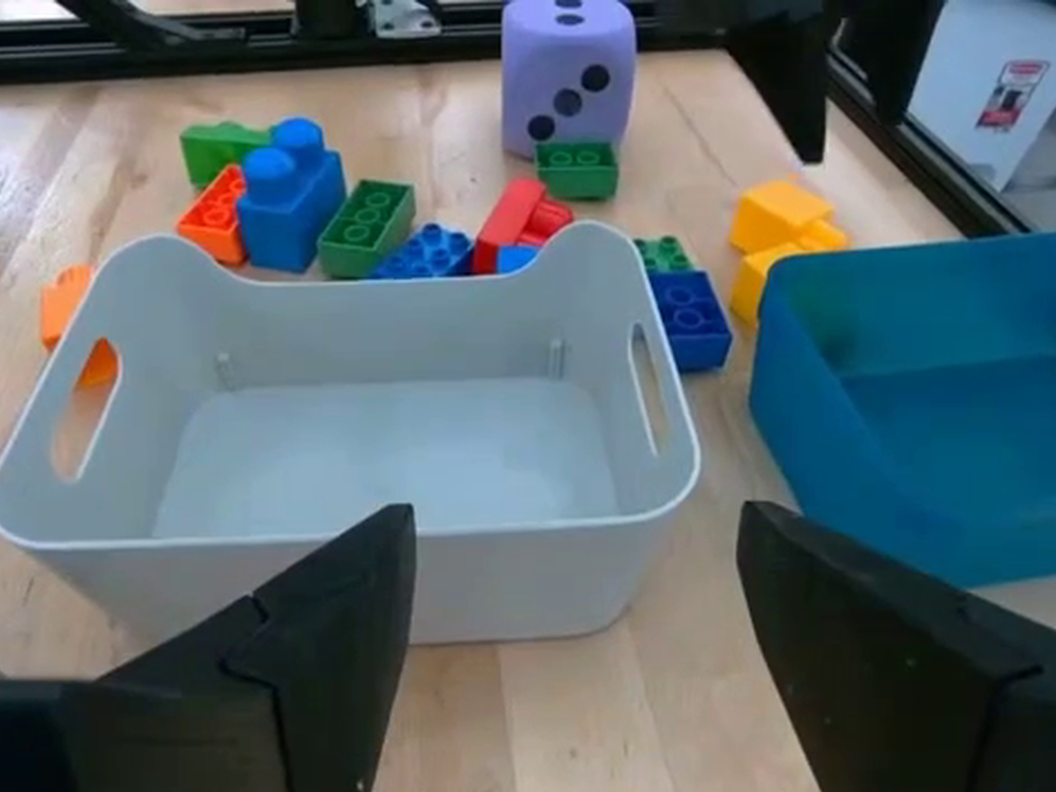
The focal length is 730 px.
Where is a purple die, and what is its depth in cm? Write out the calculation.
Pixel: (569, 36)
Edge pixels: (504, 79), (632, 79)
Span in the image = 632 - 504 = 128 px
Physical span ≈ 7.6 cm
Depth = focal length · physical span / span in the image = 730 · 7.6 / 128 = 43.3 cm
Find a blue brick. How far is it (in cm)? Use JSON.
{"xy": [289, 202], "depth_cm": 36.4}
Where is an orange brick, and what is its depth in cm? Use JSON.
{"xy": [211, 220], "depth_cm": 38.2}
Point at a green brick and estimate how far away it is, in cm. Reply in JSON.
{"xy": [370, 227], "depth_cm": 38.1}
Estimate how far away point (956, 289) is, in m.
0.313
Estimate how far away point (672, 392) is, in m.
0.220
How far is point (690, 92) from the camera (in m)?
0.541
